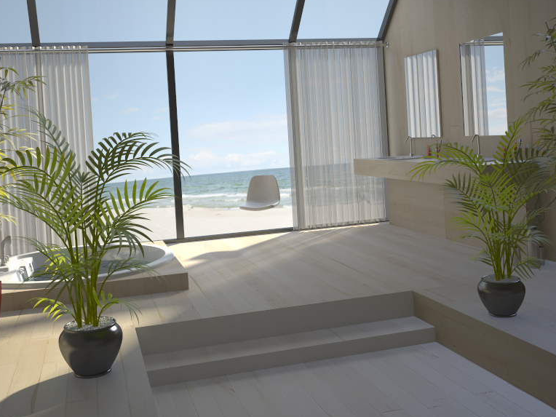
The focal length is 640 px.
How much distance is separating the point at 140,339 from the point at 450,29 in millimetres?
4088

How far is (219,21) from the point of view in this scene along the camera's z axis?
663 inches

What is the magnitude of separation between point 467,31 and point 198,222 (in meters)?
12.4

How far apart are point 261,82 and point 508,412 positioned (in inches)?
579

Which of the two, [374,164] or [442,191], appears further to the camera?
[374,164]

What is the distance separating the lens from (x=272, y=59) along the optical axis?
17080 mm

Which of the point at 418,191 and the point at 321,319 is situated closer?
the point at 321,319

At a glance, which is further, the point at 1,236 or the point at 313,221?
the point at 313,221

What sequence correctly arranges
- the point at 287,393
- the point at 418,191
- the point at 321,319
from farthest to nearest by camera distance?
the point at 418,191 → the point at 321,319 → the point at 287,393

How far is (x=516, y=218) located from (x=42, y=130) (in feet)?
14.7

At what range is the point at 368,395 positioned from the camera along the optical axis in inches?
135

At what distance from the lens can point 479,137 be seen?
19.0ft

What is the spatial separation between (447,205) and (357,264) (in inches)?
54.0

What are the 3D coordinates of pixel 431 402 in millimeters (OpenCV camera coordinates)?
(755, 951, 3300)

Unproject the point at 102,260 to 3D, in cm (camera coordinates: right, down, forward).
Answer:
(-162, 48, 603)

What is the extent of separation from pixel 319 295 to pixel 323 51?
3.59 m

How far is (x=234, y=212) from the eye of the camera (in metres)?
17.5

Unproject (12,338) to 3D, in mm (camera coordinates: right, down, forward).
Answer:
(-1555, 752, 3841)

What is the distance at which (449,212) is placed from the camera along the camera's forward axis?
6164 millimetres

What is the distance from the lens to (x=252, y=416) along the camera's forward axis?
10.7 feet

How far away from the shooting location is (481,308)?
3.92 metres

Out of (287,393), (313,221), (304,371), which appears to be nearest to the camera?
(287,393)

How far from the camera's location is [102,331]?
10.2 ft
